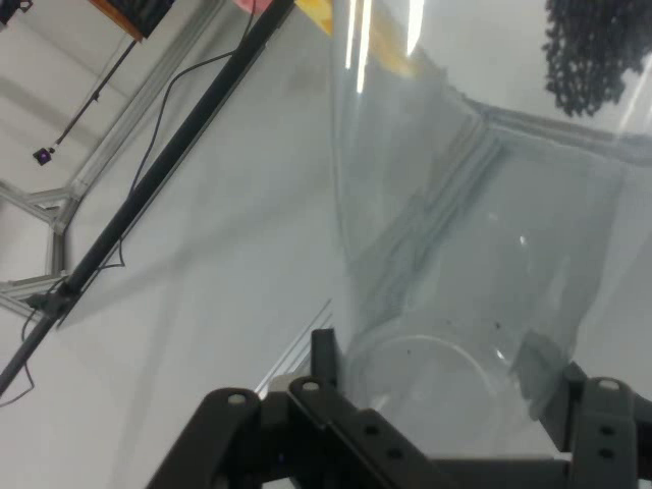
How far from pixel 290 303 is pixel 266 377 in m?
0.16

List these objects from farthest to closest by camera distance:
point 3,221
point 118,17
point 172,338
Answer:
point 3,221, point 118,17, point 172,338

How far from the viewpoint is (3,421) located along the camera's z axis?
2.16m

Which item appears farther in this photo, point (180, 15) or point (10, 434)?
point (180, 15)

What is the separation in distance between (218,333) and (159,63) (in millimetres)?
2516

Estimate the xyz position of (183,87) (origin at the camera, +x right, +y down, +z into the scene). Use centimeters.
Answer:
(-64.5, -71.0, 279.8)

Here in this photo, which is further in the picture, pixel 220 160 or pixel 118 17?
pixel 118 17

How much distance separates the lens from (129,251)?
81.10 inches

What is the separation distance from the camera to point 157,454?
4.146 feet

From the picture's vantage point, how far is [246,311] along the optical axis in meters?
1.29

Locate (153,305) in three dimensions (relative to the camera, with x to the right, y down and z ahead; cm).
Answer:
(-47.3, 16.8, 168.8)

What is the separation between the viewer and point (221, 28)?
2.76 m

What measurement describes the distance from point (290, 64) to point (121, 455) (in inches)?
45.82

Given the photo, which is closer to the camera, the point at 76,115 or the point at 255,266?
the point at 255,266

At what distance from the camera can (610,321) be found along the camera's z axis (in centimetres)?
70.1

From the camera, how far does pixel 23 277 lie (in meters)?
3.16

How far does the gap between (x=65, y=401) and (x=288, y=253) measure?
3.223 ft

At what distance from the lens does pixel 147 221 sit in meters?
2.09

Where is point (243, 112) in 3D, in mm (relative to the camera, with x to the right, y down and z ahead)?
(-258, -410, 1926)

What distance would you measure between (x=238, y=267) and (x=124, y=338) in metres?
0.52

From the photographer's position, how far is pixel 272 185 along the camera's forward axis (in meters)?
1.51

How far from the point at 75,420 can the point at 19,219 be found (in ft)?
8.04

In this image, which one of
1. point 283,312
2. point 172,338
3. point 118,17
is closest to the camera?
point 283,312
